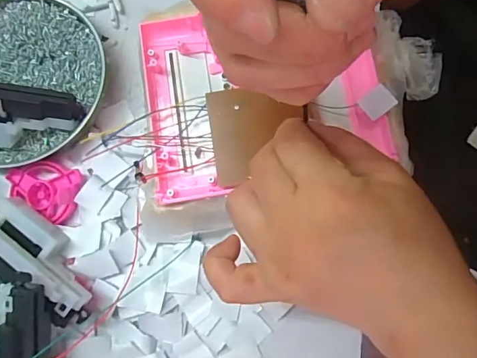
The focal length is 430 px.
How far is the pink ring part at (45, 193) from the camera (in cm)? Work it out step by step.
Endpoints: (5, 175), (75, 200)
Actual span ≈ 5.4 cm
Apparent span = √((75 - 5)² + (200 - 175)²) = 74 px
Distance from the camera = focal length × actual span / apparent span = 430 × 5.4 / 74 = 31.4 cm
